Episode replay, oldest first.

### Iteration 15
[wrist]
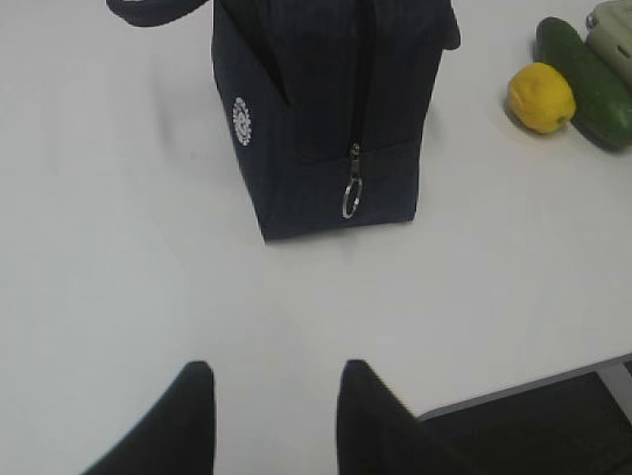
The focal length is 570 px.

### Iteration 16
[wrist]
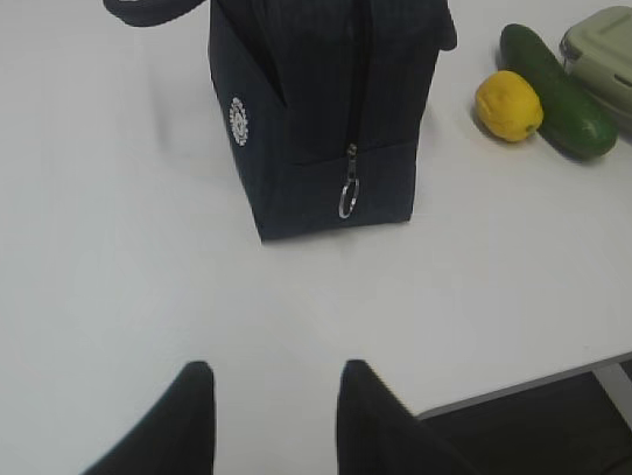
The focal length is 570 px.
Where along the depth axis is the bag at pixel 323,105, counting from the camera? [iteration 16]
About 32.7 centimeters from the camera.

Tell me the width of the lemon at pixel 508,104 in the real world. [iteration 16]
I'd put it at 6.1 centimeters.

